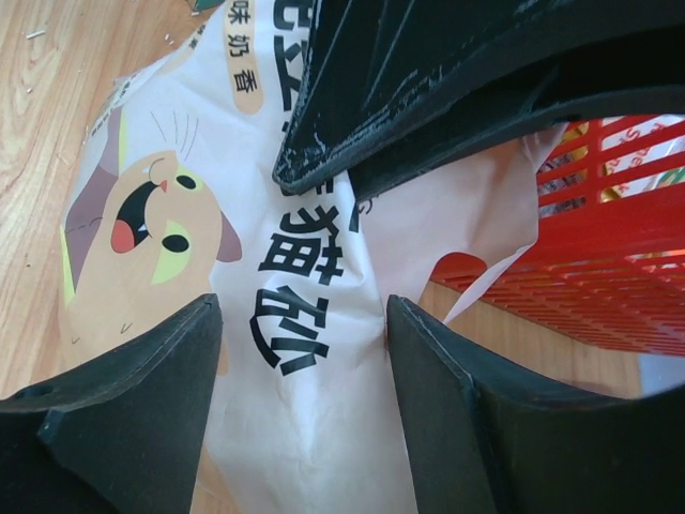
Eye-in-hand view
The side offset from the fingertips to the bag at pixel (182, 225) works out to 4 cm to the left.
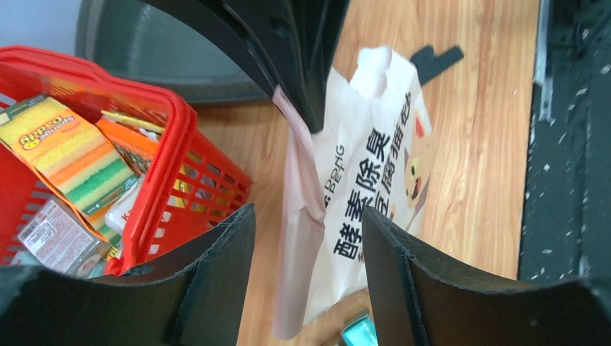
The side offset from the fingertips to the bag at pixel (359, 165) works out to 4 cm to the right.
